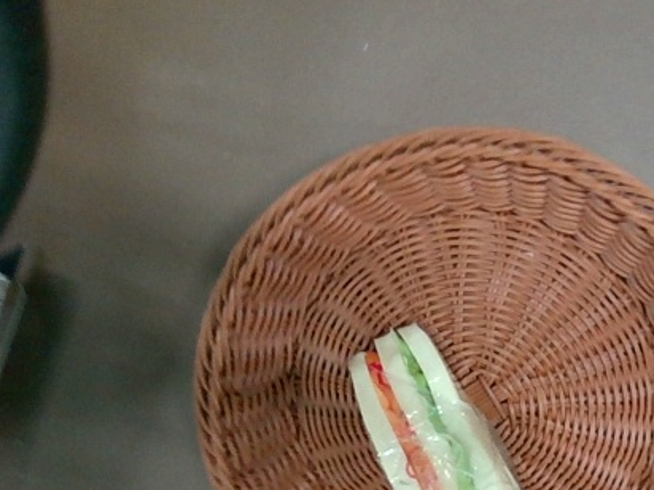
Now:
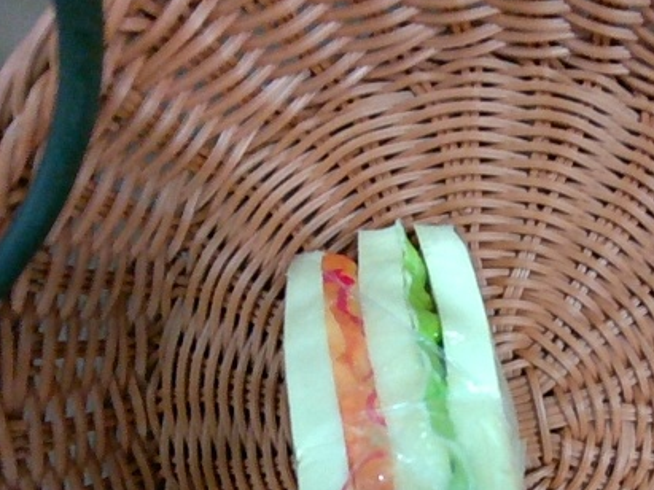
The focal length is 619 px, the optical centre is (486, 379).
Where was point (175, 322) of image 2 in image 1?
[301, 402]
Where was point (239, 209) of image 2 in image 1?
[312, 337]
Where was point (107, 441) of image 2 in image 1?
[291, 470]
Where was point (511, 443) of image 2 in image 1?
[464, 425]
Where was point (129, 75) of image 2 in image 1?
[248, 308]
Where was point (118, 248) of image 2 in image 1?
[265, 379]
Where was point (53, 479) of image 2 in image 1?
out of view
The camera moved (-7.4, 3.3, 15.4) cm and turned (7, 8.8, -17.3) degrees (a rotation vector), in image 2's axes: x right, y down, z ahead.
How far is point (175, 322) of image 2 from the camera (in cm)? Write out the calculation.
Match in image 1: (301, 402)
Lens distortion: small
With the camera's turn undone = (301, 402) rotated by (-7, -8.8, 17.3) degrees = (181, 406)
Disparity in y = 406 − 322 = 84 px
Pixels from centre = 406 − 379 = 27 px
Depth = (focal length × move down − pixels from centre × move ahead) ÷ disparity = (619 × 3.3 − 27 × 15.4) ÷ 84 = (2042.7 − 415.8) ÷ 84 = 1626.9 ÷ 84 = 19.4 cm
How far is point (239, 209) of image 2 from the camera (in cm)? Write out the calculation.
Match in image 1: (312, 337)
Lens distortion: small
With the camera's turn undone = (312, 337) rotated by (-7, -8.8, 17.3) degrees = (217, 344)
Disparity in y = 344 − 209 = 135 px
Pixels from centre = 344 − 379 = -35 px
Depth = (focal length × move down − pixels from centre × move ahead) ÷ disparity = (619 × 3.3 − (-35) × 15.4) ÷ 135 = (2042.7 − (-539)) ÷ 135 = 2581.7 ÷ 135 = 19.1 cm
